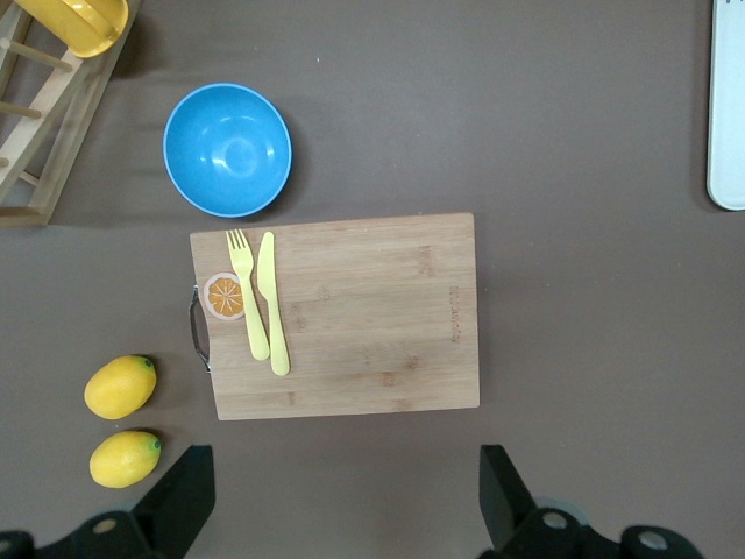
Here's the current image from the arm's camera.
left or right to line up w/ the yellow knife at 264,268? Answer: left
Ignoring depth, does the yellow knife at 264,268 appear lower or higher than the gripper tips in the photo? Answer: higher
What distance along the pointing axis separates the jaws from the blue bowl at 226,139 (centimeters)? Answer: 35.1 cm
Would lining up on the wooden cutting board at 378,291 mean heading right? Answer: yes
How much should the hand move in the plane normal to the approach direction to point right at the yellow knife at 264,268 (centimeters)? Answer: left 11.9 cm, up 4.9 cm
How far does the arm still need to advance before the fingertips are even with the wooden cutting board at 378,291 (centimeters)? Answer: 36.6 cm
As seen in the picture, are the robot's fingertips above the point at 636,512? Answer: yes
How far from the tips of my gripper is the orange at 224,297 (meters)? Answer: 0.406 m
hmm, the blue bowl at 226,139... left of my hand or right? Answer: left
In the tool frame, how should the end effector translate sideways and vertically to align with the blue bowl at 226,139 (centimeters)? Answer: left 15.6 cm, up 19.3 cm
